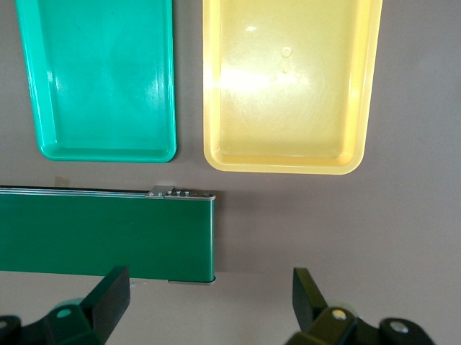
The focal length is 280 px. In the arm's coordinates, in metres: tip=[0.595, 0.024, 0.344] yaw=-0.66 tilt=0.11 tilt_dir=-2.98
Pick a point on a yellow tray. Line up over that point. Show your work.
Yellow tray: pixel (289, 64)
Going straight down, the gripper lands at: (238, 171)
Gap right in the image ≈ 0.084 m
Gap up in the image ≈ 0.178 m
Image right, in the arm's axes = (cos(yaw), sin(yaw)) = (cos(-0.66), sin(-0.66)) = (0.790, -0.613)
Image up, in the arm's axes = (-sin(yaw), cos(yaw)) = (0.613, 0.790)
Move = gap right × image right + gap up × image up = 0.084 × (0.790, -0.613) + 0.178 × (0.613, 0.790) = (0.175, 0.089) m
New position = tip + move = (0.595, 0.024) + (0.175, 0.089) = (0.770, 0.113) m
Distance to move = √(0.175² + 0.089²) = 0.196 m
Lined up before moving (within 0.02 m)? 0.196 ≥ 0.02, so no
